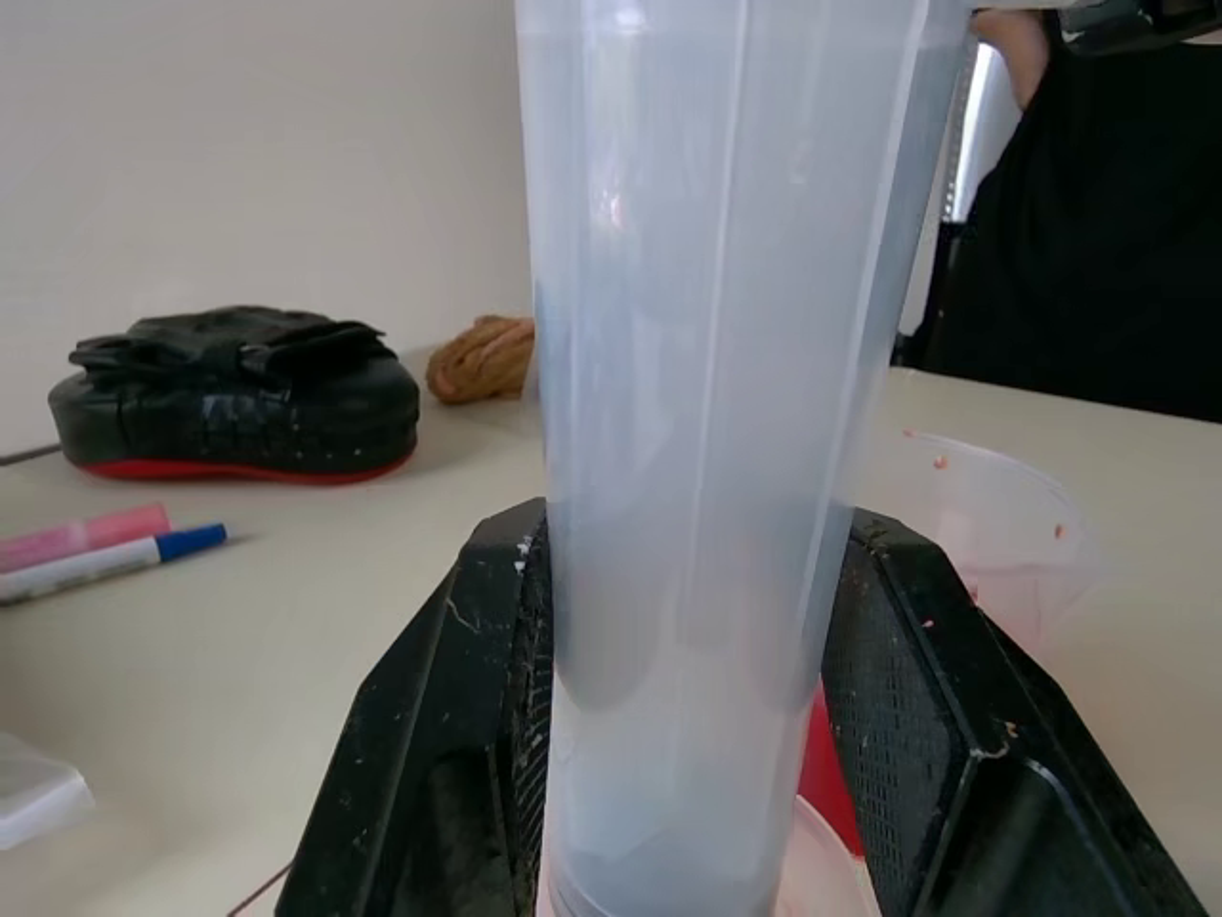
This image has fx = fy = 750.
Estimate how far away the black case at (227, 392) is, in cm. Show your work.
Actual size ≈ 22.0 cm
Edge pixels: (54, 389), (419, 397)
Apparent size = √((419 - 54)² + (397 - 389)²) = 365 px
Distance = focal length · actual size / apparent size = 750 · 22.0 / 365 = 45.2 cm
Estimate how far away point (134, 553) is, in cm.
35.6
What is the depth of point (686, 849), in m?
0.092
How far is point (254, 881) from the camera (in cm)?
20.6
